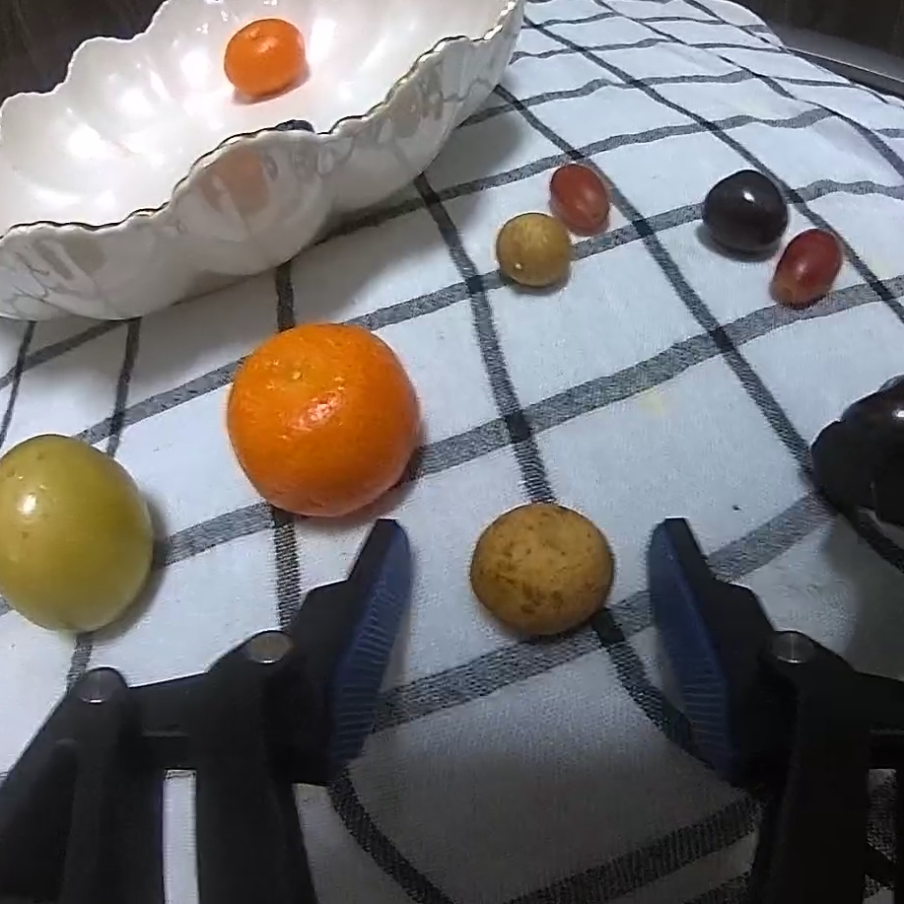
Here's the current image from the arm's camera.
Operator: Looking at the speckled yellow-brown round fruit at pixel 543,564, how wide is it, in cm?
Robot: 2.6cm
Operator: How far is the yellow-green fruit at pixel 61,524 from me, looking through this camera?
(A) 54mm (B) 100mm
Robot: (B) 100mm
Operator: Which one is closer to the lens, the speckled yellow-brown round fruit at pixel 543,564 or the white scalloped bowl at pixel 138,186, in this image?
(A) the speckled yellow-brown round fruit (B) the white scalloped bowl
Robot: (A) the speckled yellow-brown round fruit
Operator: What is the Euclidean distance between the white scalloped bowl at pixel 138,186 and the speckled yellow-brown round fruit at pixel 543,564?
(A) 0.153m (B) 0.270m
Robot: (B) 0.270m
